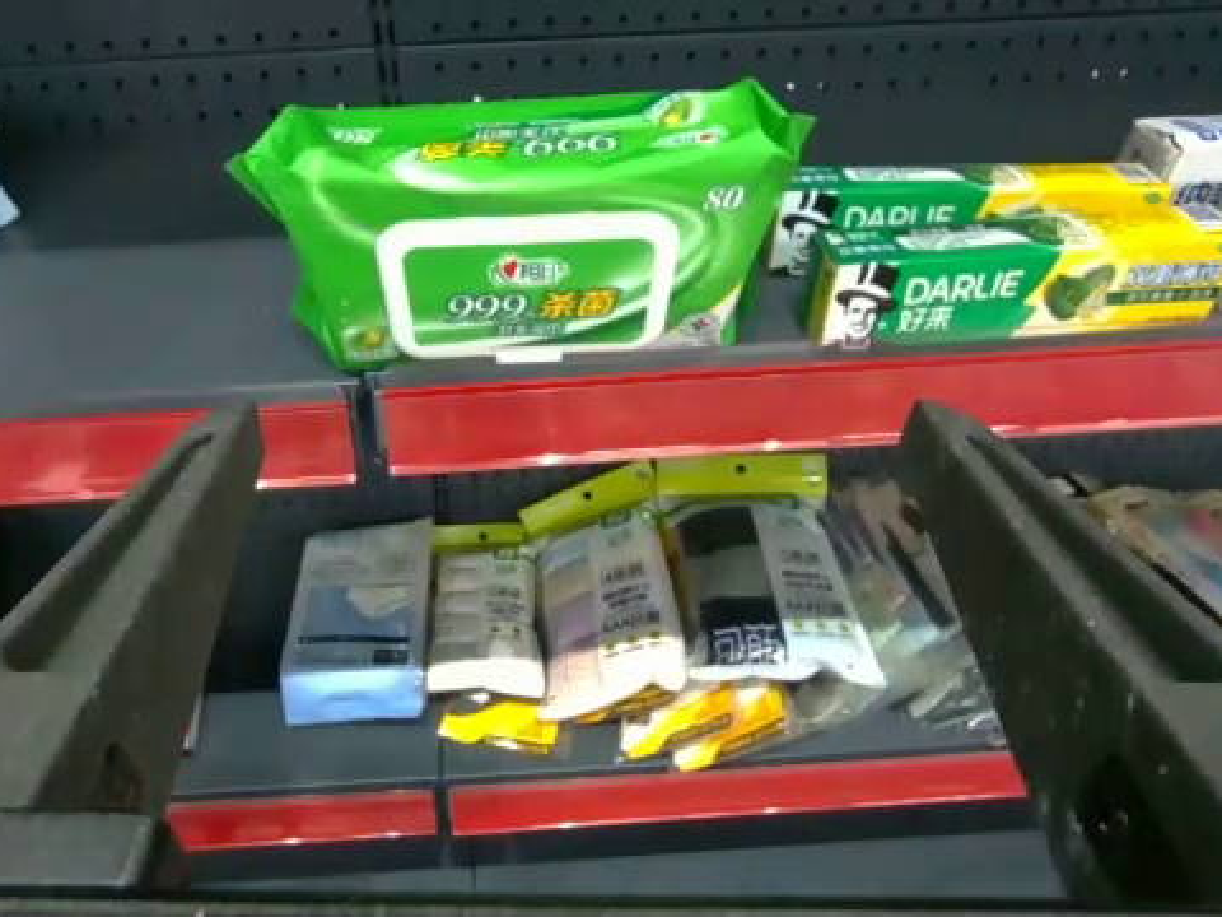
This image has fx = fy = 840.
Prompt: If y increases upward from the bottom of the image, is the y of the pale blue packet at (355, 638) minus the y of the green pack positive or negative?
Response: Negative.

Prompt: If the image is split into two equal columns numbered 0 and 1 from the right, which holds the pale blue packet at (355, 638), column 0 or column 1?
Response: Column 1.

